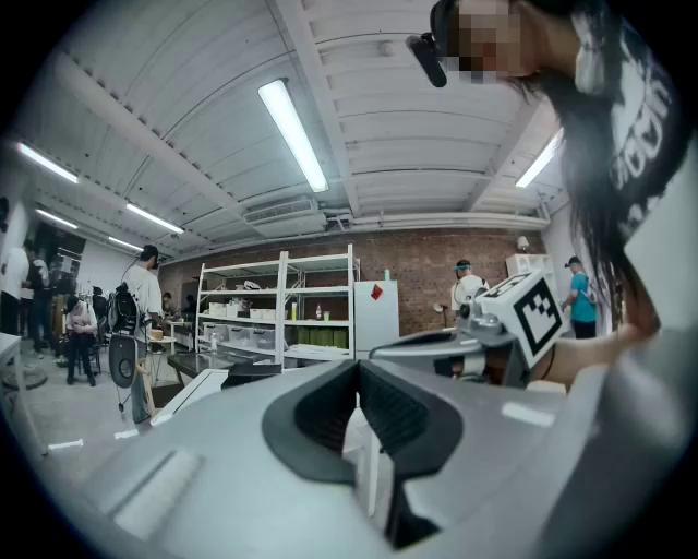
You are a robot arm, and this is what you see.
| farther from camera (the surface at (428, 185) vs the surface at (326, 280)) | The surface at (326, 280) |
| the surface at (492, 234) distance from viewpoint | 2.4 metres |
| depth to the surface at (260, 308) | 2.8 metres |
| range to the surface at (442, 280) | 2.5 metres |
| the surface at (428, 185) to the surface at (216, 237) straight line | 4.8 metres |
